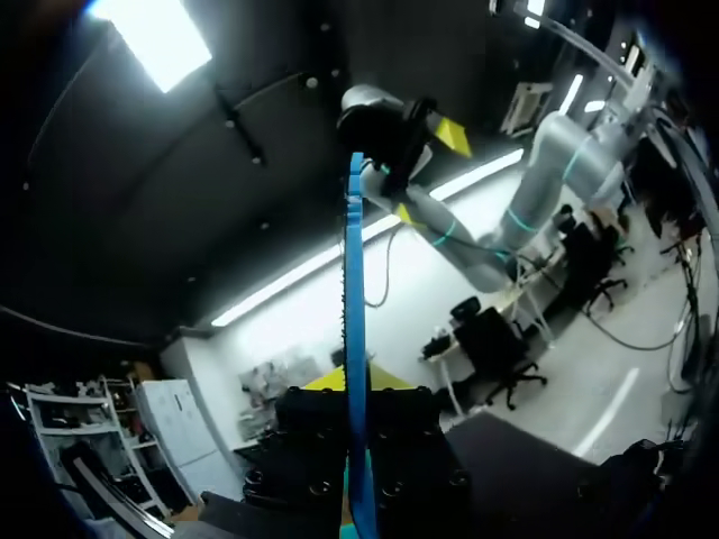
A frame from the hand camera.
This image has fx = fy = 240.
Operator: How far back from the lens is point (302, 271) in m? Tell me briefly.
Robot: Somewhere near 3.01 m.
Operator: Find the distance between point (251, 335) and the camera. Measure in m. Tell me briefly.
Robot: 3.28 m or so.
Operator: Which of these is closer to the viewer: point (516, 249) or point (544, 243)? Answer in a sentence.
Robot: The nearer one is point (516, 249).
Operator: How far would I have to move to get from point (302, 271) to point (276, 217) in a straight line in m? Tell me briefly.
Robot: Approximately 0.81 m.
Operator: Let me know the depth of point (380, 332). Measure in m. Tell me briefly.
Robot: Somewhere near 3.02 m.
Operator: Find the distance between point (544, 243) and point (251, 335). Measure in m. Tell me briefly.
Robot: Somewhere around 4.89 m.
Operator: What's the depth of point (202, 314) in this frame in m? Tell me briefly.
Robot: 2.95 m.
